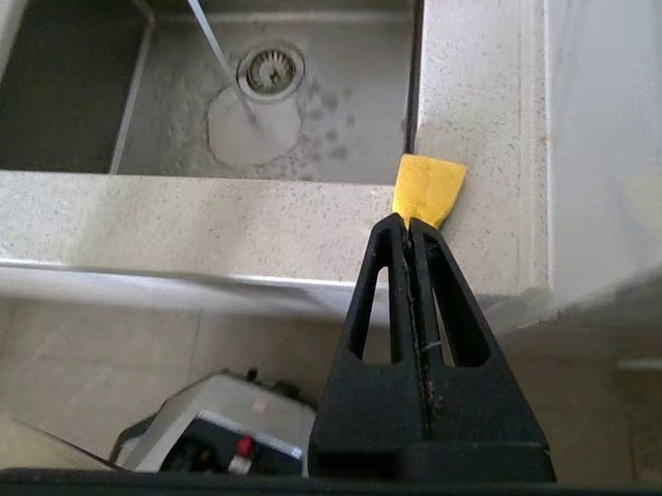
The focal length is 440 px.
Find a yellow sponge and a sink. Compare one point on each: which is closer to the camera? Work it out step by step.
Yellow sponge: at (427, 189), depth: about 42.2 cm
Sink: at (59, 90), depth: about 62.8 cm
Comparison: 42.2 < 62.8
Closer: yellow sponge
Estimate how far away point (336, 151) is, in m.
0.719
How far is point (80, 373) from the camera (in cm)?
135.0
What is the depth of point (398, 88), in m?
0.749
